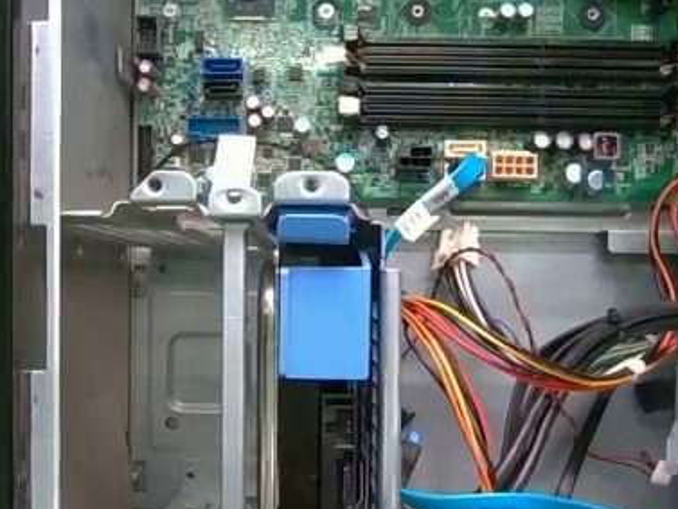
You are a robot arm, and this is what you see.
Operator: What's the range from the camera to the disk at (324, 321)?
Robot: 16.5 centimeters, roughly.
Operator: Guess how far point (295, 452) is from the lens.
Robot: Point (295, 452) sits about 16.8 centimeters away.
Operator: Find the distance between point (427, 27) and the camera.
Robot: Depth: 31.1 centimeters.
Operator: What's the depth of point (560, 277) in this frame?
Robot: I'd say 32.1 centimeters.
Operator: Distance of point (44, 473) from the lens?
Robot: About 15.2 centimeters.
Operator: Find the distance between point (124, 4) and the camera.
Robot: 29.7 centimeters from the camera.
